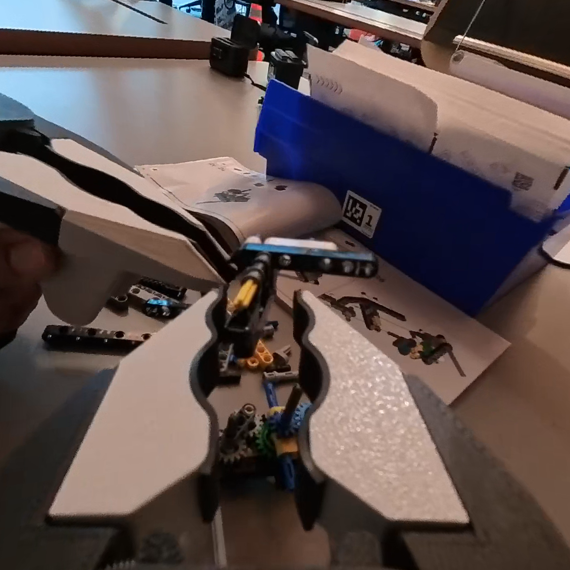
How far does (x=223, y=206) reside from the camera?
352 mm

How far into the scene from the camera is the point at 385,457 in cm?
7.1

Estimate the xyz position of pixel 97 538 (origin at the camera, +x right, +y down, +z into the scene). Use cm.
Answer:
(-2.9, 3.9, 5.5)

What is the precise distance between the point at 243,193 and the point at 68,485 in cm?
34.3

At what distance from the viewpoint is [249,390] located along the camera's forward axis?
0.229 m

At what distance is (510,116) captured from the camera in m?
0.278

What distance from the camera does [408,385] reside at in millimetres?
89

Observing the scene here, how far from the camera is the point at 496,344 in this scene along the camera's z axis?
1.014 feet

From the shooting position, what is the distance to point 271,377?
23.3 cm

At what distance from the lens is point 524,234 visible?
281 mm

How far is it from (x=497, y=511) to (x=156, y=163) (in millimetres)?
454

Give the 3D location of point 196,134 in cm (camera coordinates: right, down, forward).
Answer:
(-12.0, -19.4, 54.0)

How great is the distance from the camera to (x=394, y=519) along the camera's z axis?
0.198 feet

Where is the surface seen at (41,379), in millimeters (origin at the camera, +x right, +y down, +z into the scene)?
(-135, 53, 205)
